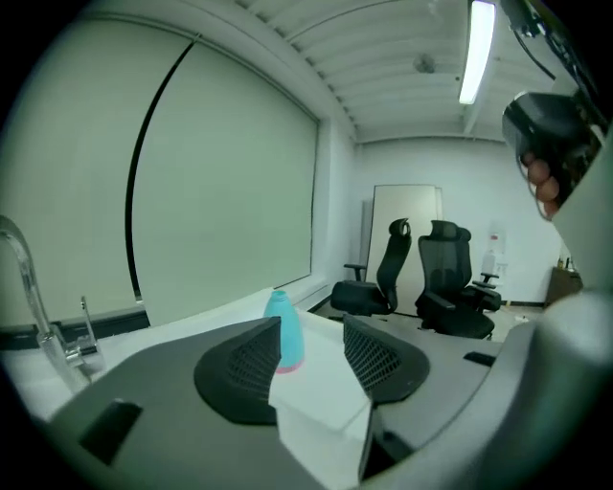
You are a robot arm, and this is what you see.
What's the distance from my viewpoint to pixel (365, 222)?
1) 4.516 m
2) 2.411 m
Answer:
2)
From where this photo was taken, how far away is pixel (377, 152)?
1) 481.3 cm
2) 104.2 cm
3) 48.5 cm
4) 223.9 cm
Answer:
4)
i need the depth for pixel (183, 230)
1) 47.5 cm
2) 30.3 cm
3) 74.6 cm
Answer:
3)
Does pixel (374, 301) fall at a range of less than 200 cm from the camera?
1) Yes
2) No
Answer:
1)
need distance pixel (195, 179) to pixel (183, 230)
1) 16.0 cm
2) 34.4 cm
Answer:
2)
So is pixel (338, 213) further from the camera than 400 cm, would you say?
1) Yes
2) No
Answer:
2)
